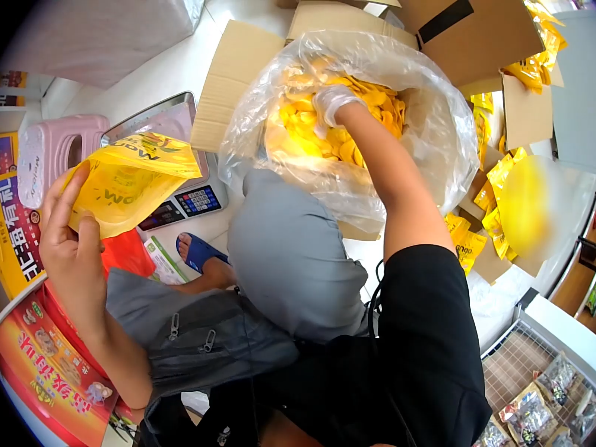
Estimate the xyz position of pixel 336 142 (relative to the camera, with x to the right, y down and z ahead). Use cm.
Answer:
(8.9, -19.3, 51.7)

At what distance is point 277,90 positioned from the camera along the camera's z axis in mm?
362

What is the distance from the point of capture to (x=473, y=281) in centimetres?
73.9

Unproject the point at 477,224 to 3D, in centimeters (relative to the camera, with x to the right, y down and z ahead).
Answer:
(61.4, 0.8, 61.3)

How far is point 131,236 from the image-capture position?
21.65 inches

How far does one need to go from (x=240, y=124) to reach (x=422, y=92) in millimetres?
430

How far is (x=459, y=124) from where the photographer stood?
268mm

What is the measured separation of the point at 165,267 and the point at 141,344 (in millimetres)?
460

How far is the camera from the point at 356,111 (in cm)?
37.0

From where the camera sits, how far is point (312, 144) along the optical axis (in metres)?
0.516

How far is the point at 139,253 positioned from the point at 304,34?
70.1 centimetres

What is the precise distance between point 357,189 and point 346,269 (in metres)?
0.246

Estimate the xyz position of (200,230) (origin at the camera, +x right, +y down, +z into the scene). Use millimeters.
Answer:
(-291, 20, 642)

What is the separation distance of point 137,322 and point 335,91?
1.862 feet

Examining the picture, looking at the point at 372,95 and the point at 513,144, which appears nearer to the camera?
the point at 513,144

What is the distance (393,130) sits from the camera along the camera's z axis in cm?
53.5

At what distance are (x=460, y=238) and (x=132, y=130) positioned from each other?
109.9 centimetres

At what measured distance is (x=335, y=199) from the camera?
0.479 m

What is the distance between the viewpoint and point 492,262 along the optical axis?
2.199 feet
